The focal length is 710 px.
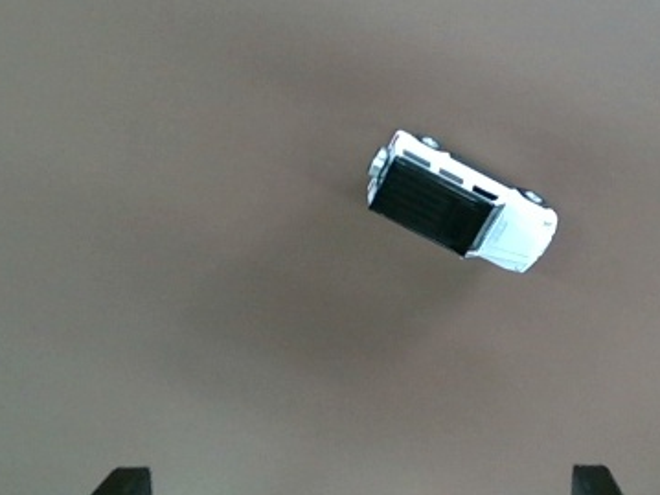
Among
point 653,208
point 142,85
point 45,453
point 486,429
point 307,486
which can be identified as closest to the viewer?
point 653,208

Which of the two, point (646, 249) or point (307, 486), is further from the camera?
point (307, 486)

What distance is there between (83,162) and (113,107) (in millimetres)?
50

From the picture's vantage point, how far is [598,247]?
0.48 m

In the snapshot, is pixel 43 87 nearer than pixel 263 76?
No

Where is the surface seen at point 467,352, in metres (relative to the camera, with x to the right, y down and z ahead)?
(0.104, 0.079, 0.534)

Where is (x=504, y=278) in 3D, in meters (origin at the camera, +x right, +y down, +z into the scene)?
(0.126, 0.022, 0.504)

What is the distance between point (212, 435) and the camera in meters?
0.61

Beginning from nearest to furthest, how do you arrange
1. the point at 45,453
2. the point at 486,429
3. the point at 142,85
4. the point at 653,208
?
1. the point at 653,208
2. the point at 142,85
3. the point at 486,429
4. the point at 45,453

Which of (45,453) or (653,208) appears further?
(45,453)

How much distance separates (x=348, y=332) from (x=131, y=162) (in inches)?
7.94

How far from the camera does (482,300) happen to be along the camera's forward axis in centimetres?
51.5

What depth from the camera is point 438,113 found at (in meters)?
0.47

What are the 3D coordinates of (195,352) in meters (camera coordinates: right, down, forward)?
(-0.104, 0.082, 0.582)

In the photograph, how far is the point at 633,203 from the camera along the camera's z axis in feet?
1.52

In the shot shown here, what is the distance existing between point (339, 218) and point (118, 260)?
0.580 ft

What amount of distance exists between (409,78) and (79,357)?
353mm

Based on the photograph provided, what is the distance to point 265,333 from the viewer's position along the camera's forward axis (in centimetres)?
56.3

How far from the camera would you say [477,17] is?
439 mm

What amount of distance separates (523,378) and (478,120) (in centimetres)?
20.1

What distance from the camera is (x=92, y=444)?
2.103 feet

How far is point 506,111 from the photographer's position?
0.46 m

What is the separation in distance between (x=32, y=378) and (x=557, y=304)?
432 millimetres
